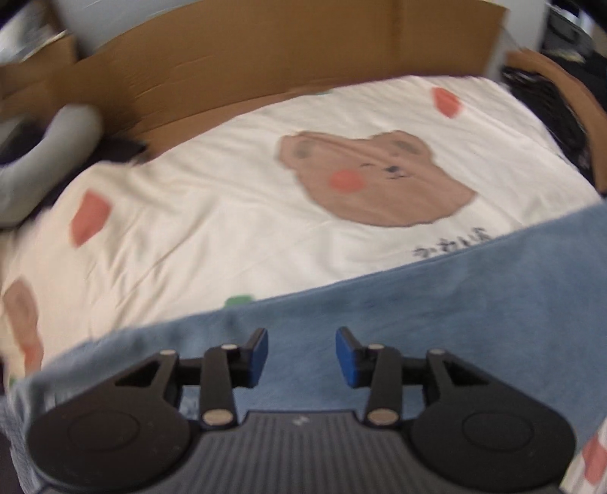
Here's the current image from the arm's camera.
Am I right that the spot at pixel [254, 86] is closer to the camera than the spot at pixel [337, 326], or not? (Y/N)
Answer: N.
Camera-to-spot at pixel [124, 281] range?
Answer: 10.4 inches.
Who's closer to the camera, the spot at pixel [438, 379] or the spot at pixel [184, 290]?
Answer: The spot at pixel [438, 379].
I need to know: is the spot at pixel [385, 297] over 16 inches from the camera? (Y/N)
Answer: N.
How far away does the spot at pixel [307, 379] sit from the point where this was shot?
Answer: 8.4 inches.
